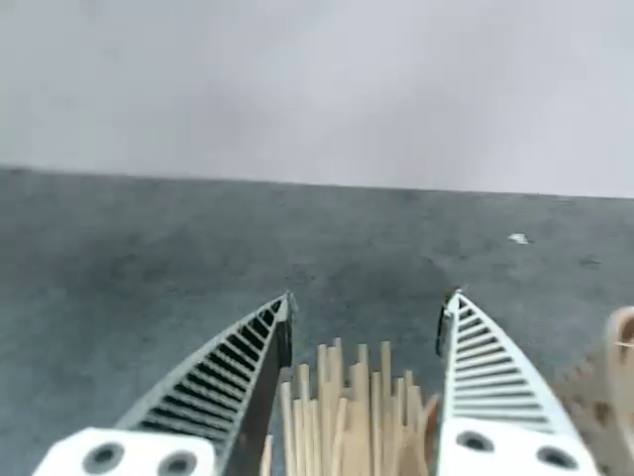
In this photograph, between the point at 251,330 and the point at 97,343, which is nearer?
the point at 251,330

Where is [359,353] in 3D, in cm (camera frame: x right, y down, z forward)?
(4.4, 10.4, 38.7)

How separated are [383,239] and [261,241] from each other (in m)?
0.122

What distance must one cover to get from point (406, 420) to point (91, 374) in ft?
0.836

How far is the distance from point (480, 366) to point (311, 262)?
33.5 cm

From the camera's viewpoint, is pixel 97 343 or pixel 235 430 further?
pixel 97 343

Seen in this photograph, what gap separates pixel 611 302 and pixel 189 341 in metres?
0.382

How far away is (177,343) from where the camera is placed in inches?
15.22

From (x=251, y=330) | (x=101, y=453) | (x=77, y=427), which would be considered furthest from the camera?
(x=77, y=427)

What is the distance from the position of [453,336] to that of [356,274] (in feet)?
1.036

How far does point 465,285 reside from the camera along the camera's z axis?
419mm

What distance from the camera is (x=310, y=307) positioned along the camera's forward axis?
1.334ft

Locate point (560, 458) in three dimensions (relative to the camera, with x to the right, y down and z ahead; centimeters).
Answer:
(4.1, 3.7, 7.4)

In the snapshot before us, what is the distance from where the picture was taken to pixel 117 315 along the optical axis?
1.314 ft

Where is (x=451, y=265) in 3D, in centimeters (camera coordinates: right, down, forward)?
(13.6, 3.1, 42.9)

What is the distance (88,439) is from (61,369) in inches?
13.77

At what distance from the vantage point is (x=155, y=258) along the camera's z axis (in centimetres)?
43.5

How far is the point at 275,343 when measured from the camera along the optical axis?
12.0 cm

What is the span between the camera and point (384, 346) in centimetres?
38.7

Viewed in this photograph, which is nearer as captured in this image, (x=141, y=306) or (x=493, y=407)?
(x=493, y=407)

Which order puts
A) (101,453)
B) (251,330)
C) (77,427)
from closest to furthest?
(101,453)
(251,330)
(77,427)

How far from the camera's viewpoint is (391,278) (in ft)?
1.383

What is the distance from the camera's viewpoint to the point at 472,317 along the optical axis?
116mm
